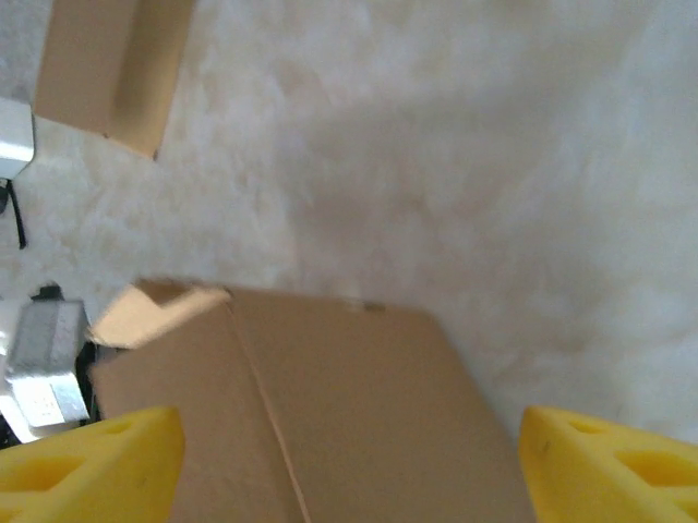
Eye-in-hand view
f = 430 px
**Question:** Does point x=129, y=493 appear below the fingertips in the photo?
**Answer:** yes

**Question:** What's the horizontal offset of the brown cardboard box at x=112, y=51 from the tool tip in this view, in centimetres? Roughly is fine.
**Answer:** left 20cm

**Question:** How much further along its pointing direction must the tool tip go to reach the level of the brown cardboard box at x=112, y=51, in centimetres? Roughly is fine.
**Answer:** about 34cm

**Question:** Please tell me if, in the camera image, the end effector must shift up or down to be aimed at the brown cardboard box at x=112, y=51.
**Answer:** up

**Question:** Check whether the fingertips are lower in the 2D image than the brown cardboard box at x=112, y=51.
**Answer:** yes

